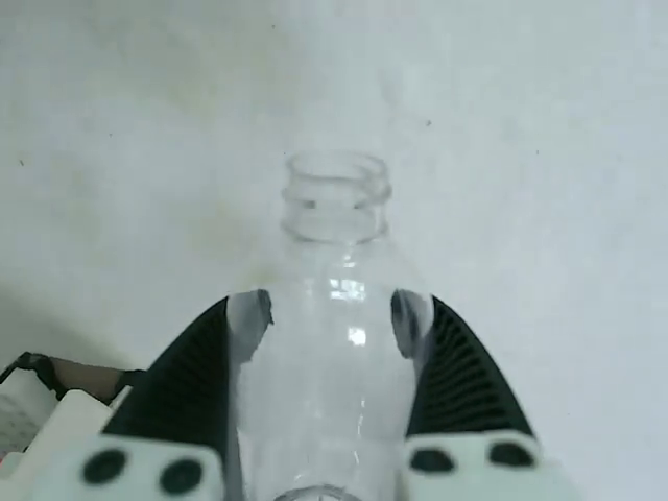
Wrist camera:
Which is at less depth: the spot at x=438, y=327 or the spot at x=621, y=211? the spot at x=438, y=327
Answer this for the image: the spot at x=376, y=190 closer to the camera than the spot at x=551, y=443? yes
The spot at x=265, y=176 or the spot at x=529, y=380, farther from camera? the spot at x=529, y=380
How far is it from the spot at x=438, y=327 over to the spot at x=529, y=380? Measure in mm. 128 mm
How far away from the viewer does the spot at x=419, y=255 sit? Measure in mm. 193 mm
